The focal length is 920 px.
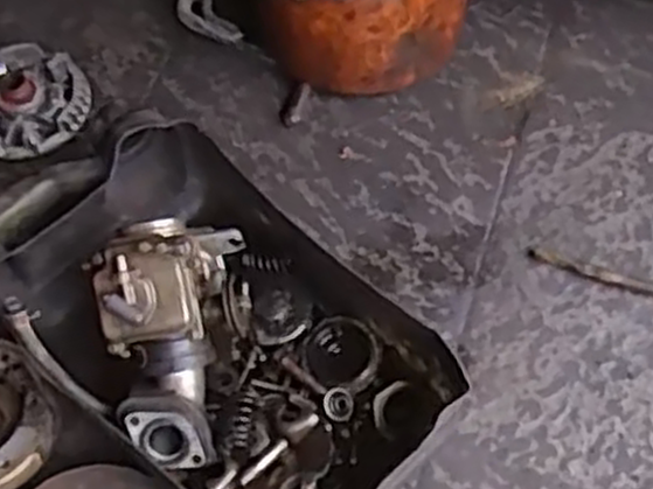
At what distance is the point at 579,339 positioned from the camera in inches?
25.38

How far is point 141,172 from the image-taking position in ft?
2.23

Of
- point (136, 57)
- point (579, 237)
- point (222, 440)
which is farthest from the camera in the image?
point (136, 57)

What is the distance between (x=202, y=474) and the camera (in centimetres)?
57.3

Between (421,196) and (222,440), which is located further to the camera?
(421,196)

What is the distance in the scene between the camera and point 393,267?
0.68 meters

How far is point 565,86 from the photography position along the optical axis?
752 mm

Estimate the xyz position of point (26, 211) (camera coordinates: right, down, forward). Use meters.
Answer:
(-0.201, -0.022, 0.631)

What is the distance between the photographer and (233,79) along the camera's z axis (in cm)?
78.2

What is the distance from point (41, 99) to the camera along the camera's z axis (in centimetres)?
74.3

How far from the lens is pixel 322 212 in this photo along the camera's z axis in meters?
0.70

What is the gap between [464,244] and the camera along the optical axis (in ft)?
2.25

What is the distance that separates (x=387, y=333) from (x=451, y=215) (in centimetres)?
12.1

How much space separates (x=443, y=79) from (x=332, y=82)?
0.10m

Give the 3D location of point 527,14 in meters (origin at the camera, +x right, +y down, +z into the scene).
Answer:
(0.173, -0.197, 0.794)

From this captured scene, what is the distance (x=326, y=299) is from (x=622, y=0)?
38.7cm

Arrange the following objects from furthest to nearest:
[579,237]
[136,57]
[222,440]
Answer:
[136,57] → [579,237] → [222,440]

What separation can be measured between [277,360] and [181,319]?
10.2 cm

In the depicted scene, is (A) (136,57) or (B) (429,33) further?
(A) (136,57)

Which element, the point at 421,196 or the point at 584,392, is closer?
the point at 584,392

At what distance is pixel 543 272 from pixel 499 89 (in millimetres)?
172

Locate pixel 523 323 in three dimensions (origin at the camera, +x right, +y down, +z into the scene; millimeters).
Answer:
(141, 57, 652)

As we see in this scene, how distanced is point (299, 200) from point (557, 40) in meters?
0.26
